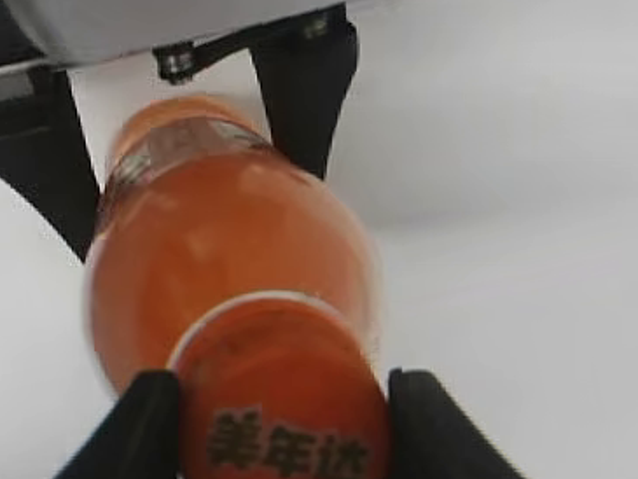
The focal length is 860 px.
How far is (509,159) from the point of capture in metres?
0.38

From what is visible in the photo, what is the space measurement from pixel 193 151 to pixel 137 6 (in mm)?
42

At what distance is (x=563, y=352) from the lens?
0.40m

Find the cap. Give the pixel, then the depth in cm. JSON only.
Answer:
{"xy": [278, 444], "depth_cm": 10.6}

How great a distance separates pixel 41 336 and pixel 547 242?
0.22m

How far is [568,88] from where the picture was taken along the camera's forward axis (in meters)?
0.38

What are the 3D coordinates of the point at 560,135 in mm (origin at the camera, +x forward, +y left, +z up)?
(381, -105, 45)

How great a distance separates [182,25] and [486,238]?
0.866 ft

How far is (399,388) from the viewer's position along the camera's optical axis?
0.364ft

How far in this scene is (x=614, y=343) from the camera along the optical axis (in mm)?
409

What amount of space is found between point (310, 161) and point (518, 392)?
0.698ft

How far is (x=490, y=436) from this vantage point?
0.40 meters

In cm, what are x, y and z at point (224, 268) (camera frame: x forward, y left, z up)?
(13.4, 1.5, -0.5)

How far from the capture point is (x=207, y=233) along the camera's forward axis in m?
0.14

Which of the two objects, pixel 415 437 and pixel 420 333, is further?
pixel 420 333

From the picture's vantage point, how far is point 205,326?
0.11 meters

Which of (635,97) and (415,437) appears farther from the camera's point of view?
(635,97)

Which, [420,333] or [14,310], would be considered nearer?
[14,310]
